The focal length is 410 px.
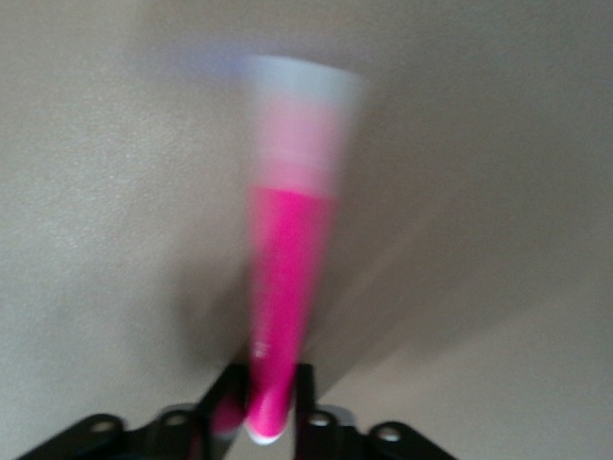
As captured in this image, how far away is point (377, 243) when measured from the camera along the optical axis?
14.1cm

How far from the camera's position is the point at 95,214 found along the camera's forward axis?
13.1 centimetres

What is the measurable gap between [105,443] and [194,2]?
0.396ft

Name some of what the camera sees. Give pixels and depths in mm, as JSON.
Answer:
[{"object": "magenta pen", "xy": [284, 302], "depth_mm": 140}]

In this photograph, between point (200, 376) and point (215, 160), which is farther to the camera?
point (200, 376)

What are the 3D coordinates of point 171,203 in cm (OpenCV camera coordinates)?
(-4.4, -0.9, 13.2)

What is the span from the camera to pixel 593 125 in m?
0.134

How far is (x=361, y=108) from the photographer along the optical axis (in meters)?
0.127

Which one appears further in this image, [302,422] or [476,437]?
[476,437]

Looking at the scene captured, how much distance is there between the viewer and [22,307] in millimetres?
139

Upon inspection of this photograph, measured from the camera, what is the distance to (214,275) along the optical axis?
141mm

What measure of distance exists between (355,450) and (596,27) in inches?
5.55

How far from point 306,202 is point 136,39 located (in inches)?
2.71

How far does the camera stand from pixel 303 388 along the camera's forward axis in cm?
13.8

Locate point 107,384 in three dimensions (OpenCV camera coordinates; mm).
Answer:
(-75, 59, 152)

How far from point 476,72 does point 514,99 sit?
1.5cm

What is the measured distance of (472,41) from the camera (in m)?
0.123
